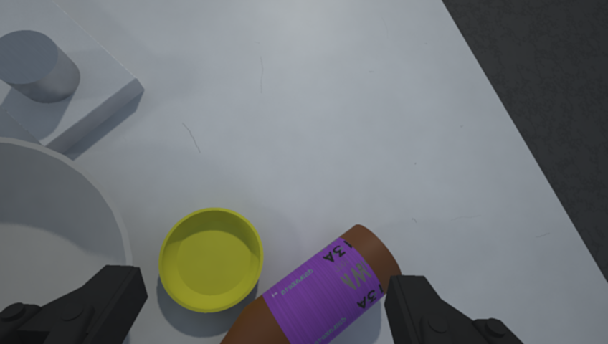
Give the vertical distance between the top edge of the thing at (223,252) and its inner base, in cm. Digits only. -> 1.0
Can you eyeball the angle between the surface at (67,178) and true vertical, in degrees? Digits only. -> 37
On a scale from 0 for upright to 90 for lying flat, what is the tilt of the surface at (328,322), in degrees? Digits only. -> 70
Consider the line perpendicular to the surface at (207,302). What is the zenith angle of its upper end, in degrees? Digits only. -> 53
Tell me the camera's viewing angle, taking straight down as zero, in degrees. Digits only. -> 17
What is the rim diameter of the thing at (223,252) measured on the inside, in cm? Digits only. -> 5.8
